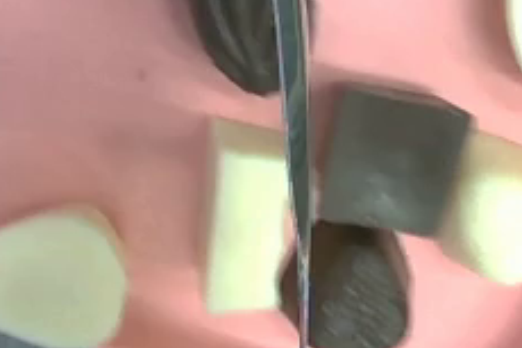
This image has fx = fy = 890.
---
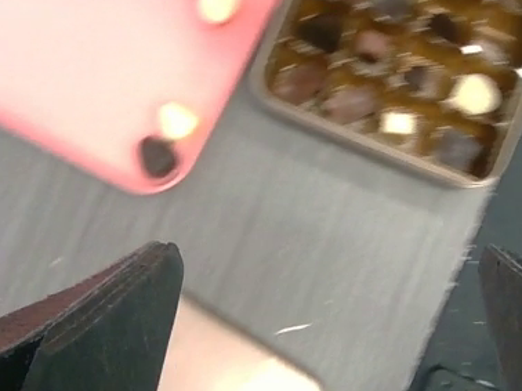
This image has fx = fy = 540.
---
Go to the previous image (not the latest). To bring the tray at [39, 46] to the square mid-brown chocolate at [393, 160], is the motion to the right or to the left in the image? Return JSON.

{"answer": "right"}

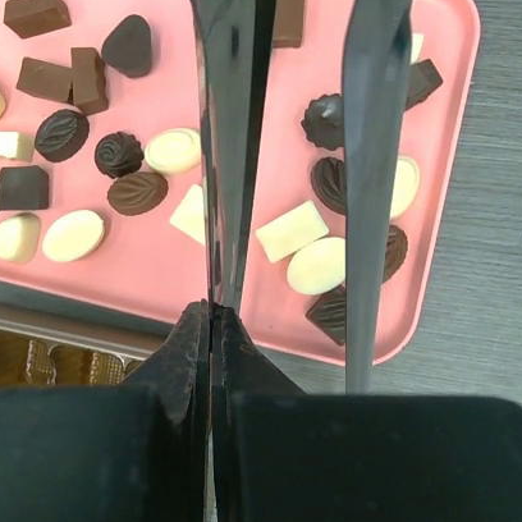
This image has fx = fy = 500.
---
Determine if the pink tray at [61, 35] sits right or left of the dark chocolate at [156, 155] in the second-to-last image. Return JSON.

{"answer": "left"}

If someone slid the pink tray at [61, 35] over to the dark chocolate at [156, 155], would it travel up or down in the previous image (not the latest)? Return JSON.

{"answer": "down"}

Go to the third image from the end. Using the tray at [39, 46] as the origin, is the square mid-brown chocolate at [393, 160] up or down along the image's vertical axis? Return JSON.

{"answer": "down"}

